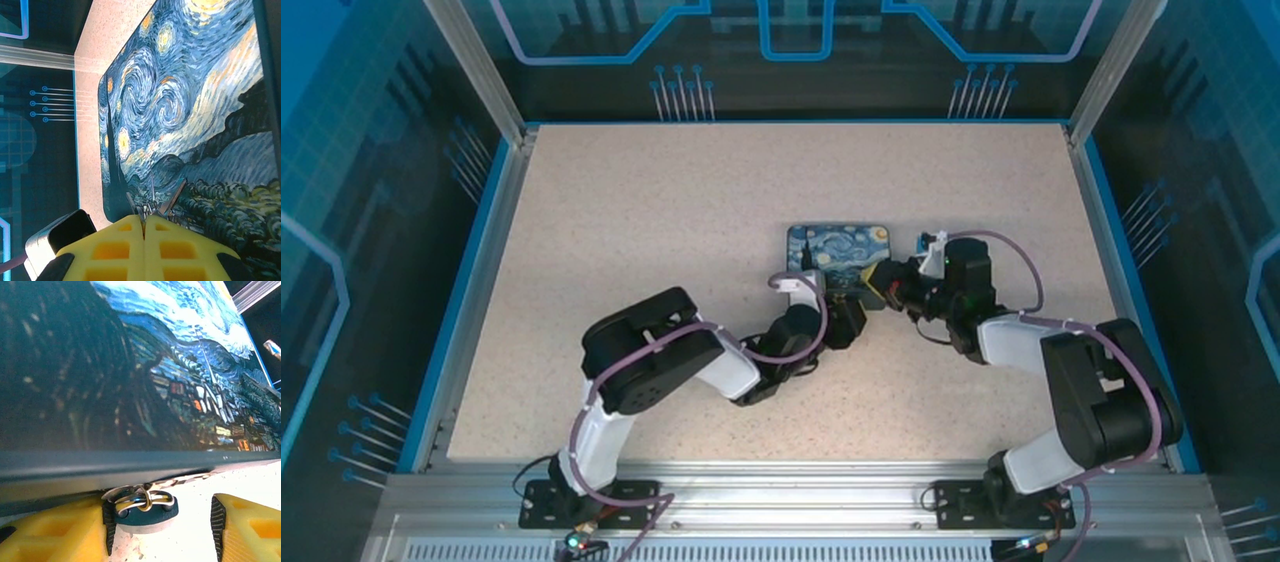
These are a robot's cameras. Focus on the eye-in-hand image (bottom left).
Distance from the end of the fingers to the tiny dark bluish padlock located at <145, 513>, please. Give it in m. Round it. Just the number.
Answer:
0.01
